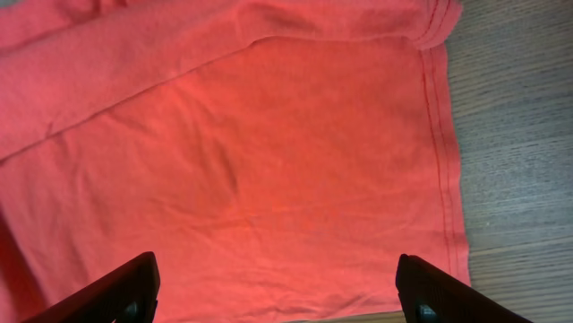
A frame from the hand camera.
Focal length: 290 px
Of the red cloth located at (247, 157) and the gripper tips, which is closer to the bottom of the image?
The gripper tips
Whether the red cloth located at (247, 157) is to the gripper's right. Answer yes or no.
No
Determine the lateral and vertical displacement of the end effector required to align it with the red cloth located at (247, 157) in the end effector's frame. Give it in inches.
1.2 to the left, 0.8 down
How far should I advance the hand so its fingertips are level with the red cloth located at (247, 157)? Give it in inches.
5.4
